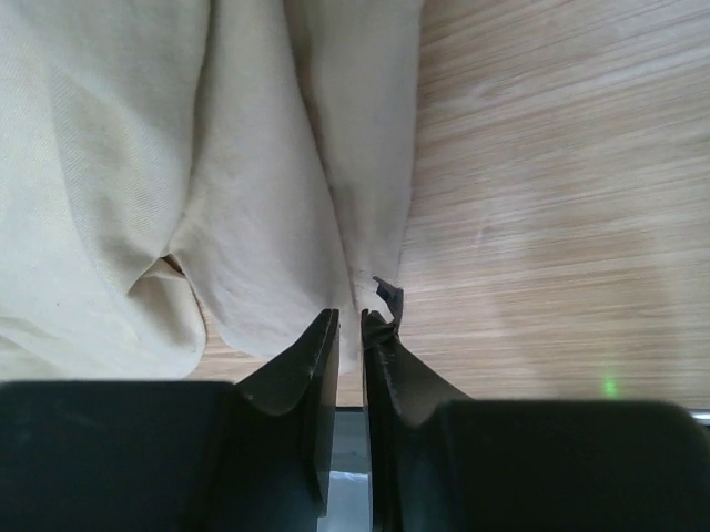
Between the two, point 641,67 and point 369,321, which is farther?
point 369,321

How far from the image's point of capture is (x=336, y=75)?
0.11 m

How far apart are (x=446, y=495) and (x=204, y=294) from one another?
0.17m

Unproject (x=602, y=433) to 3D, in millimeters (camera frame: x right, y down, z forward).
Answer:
(18, 13, 32)

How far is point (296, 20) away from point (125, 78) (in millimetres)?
53

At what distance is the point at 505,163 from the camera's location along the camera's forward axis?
0.12 meters

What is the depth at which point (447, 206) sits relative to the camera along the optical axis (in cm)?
13.4

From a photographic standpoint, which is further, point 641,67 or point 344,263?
point 344,263

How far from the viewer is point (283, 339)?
211mm

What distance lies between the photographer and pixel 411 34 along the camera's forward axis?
97 millimetres

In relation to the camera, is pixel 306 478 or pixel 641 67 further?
pixel 641 67

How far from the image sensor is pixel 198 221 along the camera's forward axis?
16.2 centimetres

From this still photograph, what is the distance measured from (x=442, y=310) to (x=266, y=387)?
108mm

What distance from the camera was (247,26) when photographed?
10.1 centimetres

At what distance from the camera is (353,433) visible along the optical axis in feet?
0.96

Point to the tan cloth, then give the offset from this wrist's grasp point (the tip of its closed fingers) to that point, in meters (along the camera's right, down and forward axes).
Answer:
(255, 166), offset (-0.029, -0.049, -0.015)

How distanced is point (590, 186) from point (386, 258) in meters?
0.07

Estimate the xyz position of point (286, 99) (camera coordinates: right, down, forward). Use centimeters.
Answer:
(-1.8, -4.4, 11.4)
